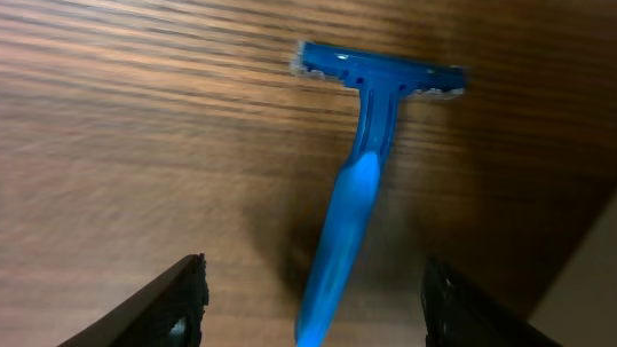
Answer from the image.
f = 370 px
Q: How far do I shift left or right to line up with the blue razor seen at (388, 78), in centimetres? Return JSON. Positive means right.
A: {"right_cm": 1.8}
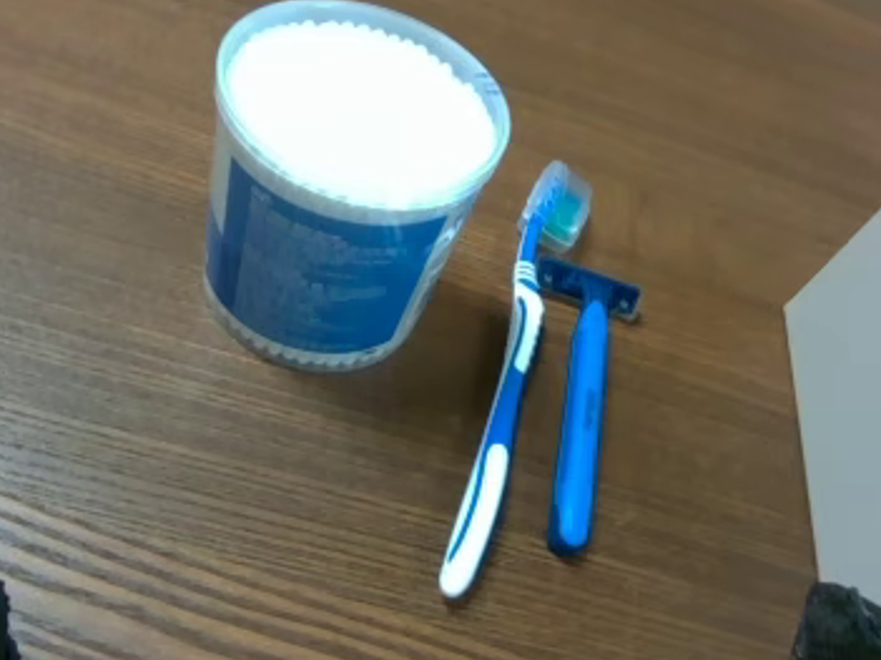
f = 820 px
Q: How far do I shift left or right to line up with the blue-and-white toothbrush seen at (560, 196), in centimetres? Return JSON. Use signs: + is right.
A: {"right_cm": 6.2}
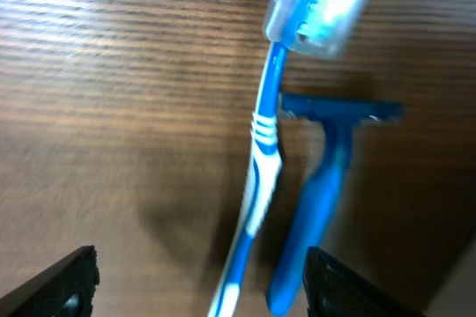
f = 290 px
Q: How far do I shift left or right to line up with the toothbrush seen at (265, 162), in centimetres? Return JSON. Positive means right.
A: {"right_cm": 2.6}
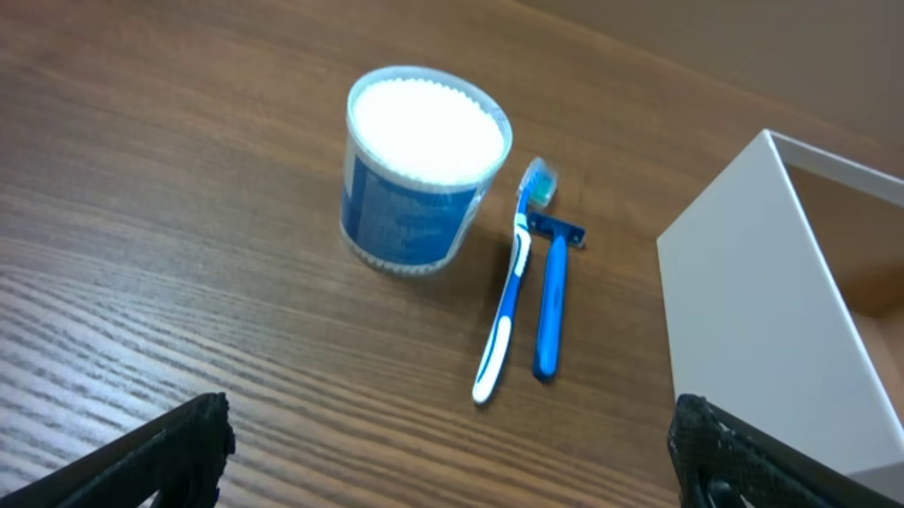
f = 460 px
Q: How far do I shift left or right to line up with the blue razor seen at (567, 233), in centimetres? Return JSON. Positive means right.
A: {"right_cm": 7.6}
